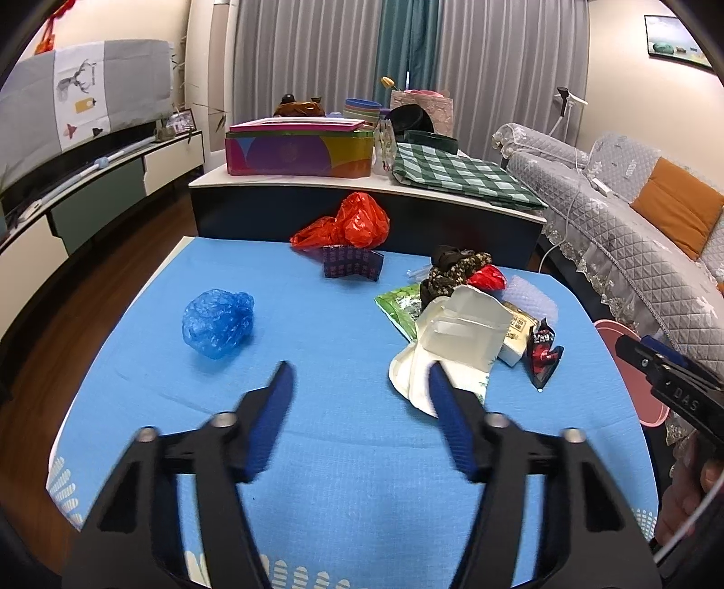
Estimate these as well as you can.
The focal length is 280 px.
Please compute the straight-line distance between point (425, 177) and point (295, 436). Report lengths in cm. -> about 39 centimetres
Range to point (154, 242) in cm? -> about 106 centimetres
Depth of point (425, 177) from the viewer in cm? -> about 40 centimetres
